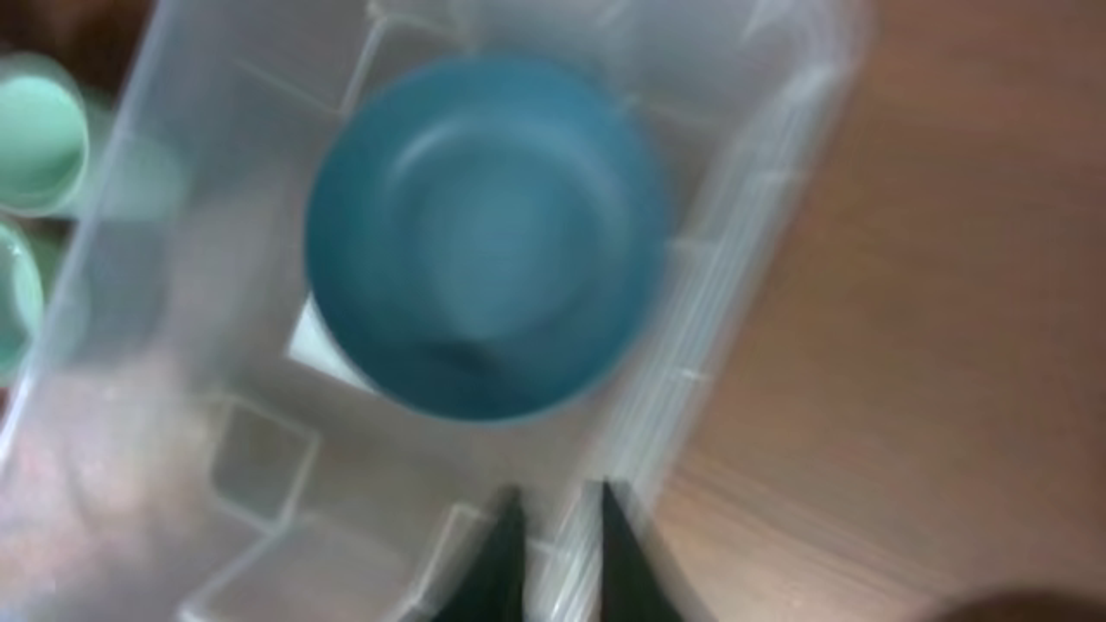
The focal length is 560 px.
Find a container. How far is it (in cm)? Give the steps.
Location: (228, 491)
Opposite edges: (49, 311), (742, 311)
Apparent size = 742 - 49 = 693 px
Real size ≈ 44.9 cm
Depth = focal length · real size / apparent size = 560 · 44.9 / 693 = 36.3 cm
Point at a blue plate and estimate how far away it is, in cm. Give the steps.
Location: (489, 216)
Opposite edges: (456, 419), (516, 60)
Apparent size = √((516 - 456)² + (419 - 60)²) = 364 px
Real size ≈ 20.6 cm
Depth = focal length · real size / apparent size = 560 · 20.6 / 364 = 31.7 cm
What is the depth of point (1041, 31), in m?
0.321
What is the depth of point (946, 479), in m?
0.325
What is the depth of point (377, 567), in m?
0.372
